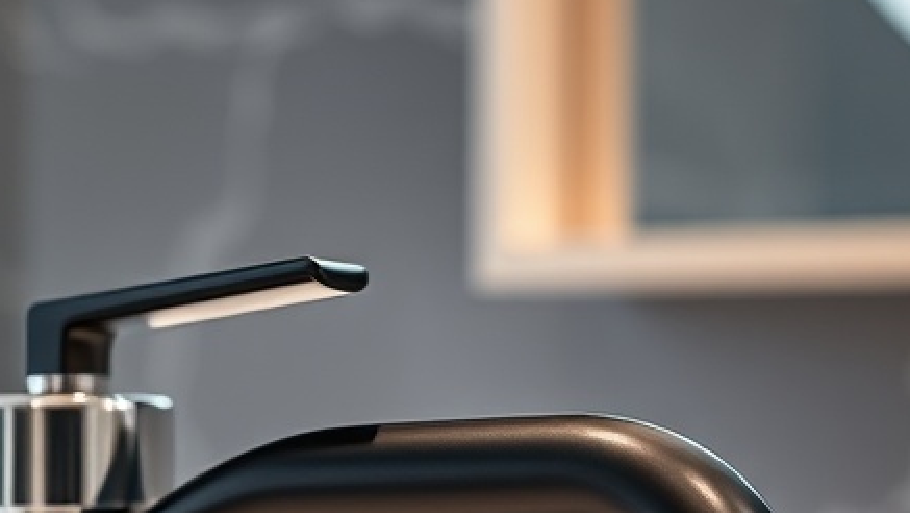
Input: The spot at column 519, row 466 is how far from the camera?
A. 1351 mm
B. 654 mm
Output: B
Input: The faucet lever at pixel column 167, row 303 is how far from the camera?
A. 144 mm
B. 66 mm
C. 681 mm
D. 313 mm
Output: C
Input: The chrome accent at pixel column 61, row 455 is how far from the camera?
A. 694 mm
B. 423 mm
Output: A
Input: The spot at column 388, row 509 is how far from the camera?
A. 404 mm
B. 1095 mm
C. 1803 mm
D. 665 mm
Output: D
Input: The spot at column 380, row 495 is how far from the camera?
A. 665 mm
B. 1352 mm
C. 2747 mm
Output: A
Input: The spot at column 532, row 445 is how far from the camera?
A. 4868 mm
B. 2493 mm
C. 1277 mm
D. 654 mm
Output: D
